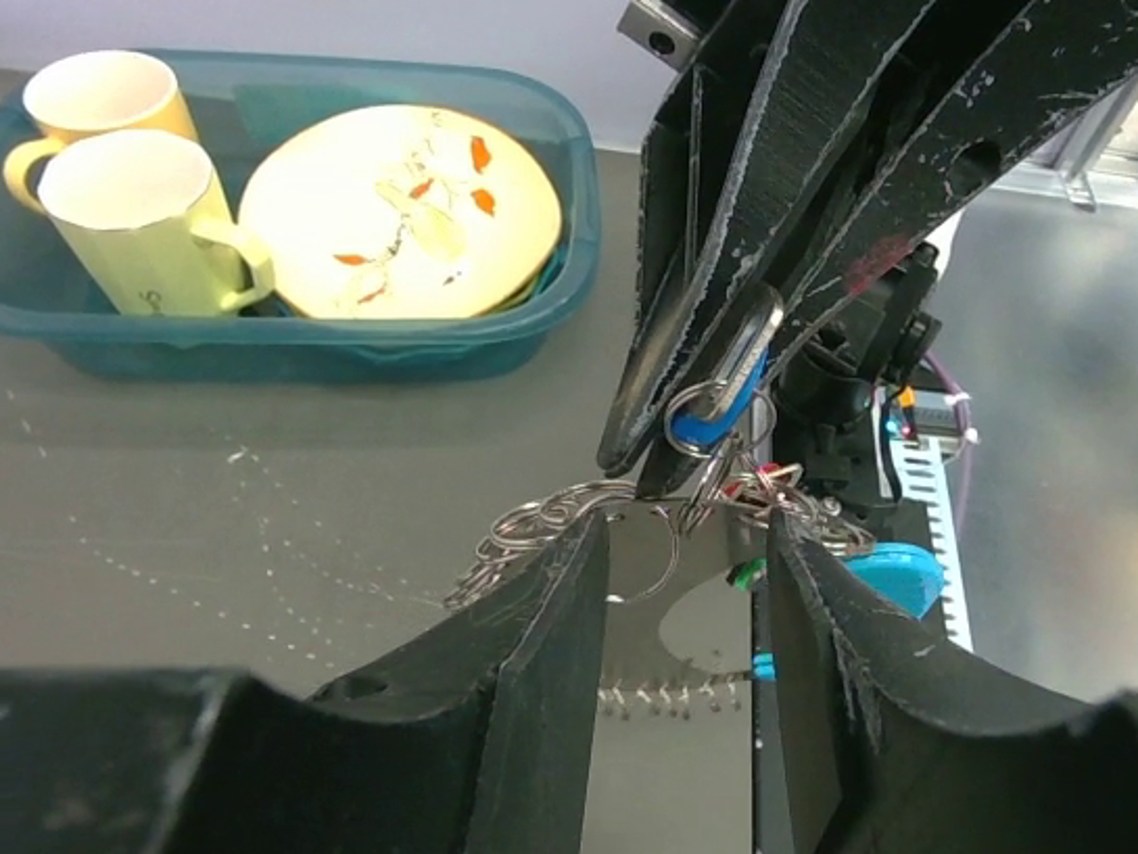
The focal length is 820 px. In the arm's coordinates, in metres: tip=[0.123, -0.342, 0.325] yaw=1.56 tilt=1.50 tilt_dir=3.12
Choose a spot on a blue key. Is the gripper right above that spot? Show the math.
Blue key: at (706, 412)
Going straight down, the gripper lands at: (623, 838)
Offset right in the picture: about 0.002 m
Offset up in the picture: about 0.013 m
Picture right, in the arm's axes = (cos(yaw), sin(yaw)) = (cos(1.56), sin(1.56)) = (0.011, 1.000)
Picture up, in the arm's axes = (-sin(yaw), cos(yaw)) = (-1.000, 0.011)
Move = offset right * picture right + offset up * picture up = 0.002 * (0.011, 1.000) + 0.013 * (-1.000, 0.011) = (-0.013, 0.002) m
Goal = tip + move = (0.123, -0.342) + (-0.013, 0.002) = (0.110, -0.340) m
Length of the move = sqrt((-0.013)^2 + 0.002^2) = 0.013 m
Lined up (within 0.02 m)? 0.013 < 0.02, so yes
